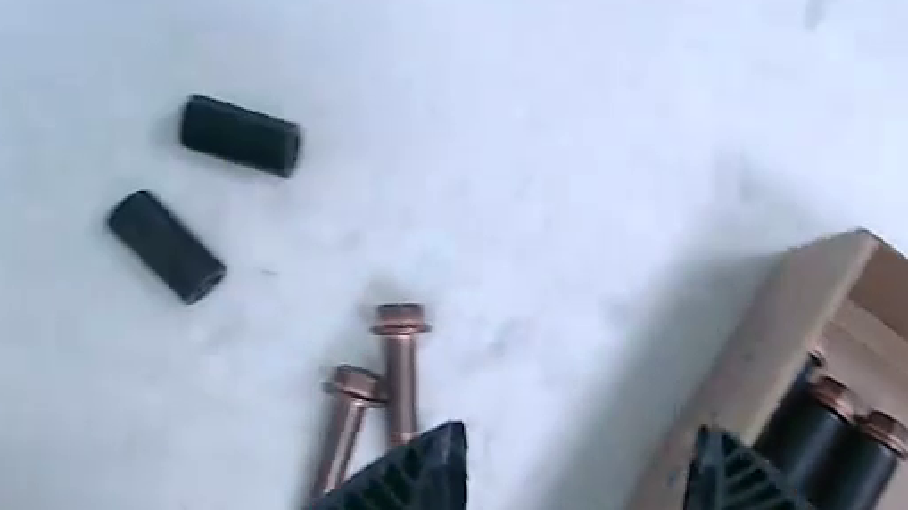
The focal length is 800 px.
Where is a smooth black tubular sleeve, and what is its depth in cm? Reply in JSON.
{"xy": [148, 229], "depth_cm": 23.8}
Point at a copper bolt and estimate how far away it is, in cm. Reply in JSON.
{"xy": [398, 325], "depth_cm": 24.7}
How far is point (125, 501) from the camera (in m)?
0.251
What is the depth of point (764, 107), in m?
0.278
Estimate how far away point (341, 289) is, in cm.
26.0
